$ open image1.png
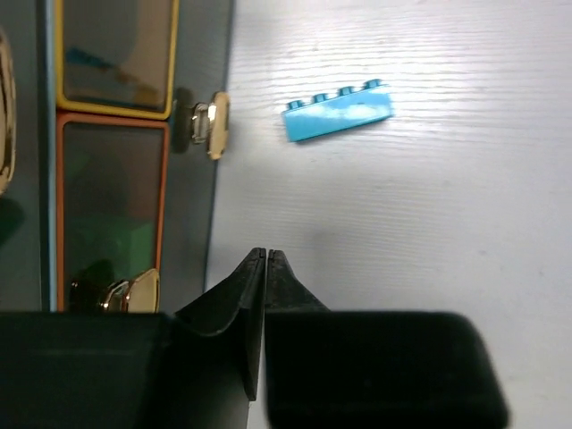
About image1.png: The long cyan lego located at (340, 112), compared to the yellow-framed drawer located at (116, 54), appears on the right side in the image.
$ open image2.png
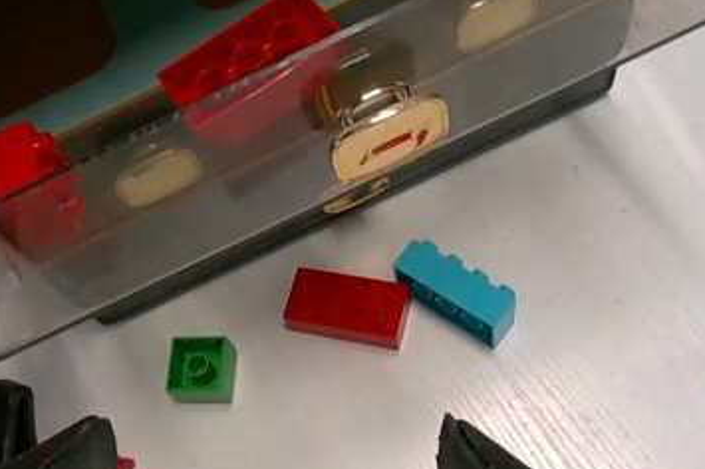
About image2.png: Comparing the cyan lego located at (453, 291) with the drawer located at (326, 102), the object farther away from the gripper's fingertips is the cyan lego.
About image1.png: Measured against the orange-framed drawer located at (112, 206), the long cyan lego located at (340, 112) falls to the right in the image.
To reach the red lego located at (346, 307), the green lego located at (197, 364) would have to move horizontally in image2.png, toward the right.
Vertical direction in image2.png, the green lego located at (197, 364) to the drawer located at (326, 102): up.
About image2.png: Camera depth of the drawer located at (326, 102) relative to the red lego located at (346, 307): closer.
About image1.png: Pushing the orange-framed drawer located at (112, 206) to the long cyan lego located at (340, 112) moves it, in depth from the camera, farther
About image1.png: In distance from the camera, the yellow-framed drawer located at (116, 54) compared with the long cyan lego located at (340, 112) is closer.
